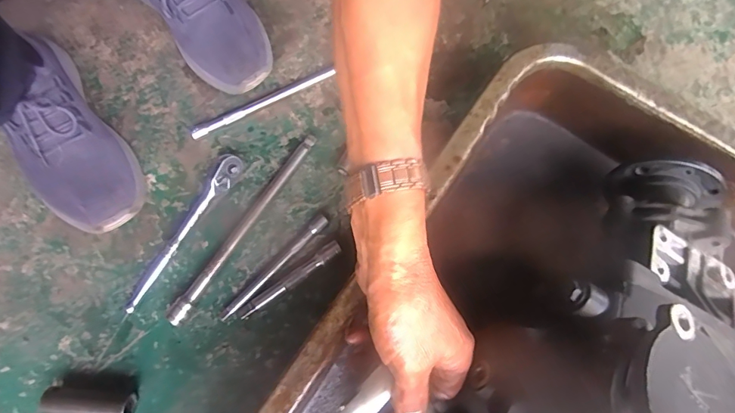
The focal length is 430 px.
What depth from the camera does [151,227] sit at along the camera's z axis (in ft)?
1.544

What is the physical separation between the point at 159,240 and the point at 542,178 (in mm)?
442

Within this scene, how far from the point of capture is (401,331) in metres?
0.243

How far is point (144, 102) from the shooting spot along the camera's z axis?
1.684 ft

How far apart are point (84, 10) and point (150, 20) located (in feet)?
0.313

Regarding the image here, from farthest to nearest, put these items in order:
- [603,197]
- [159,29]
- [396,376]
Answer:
[159,29] → [603,197] → [396,376]

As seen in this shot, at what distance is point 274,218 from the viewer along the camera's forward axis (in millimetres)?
485

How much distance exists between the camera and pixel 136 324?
440 mm

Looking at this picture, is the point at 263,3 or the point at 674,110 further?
the point at 263,3

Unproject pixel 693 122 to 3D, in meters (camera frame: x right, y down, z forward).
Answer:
(0.310, -0.080, 0.420)

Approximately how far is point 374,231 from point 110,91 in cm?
43.9

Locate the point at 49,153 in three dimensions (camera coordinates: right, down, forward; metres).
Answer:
(-0.325, -0.054, 0.427)

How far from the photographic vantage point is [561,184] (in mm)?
502

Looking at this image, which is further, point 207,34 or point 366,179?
point 207,34

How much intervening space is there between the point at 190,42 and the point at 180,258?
0.245m

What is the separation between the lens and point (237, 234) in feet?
1.514

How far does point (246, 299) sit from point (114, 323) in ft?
0.457

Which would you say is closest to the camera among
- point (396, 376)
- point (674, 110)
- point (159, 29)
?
point (396, 376)

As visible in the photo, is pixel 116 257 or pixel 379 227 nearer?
pixel 379 227

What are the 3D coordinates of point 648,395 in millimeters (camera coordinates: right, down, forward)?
(126, 85, 197)

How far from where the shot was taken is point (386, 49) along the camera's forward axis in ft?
0.833

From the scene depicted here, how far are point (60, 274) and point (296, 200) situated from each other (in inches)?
10.39

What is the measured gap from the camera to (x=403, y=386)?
0.256 meters
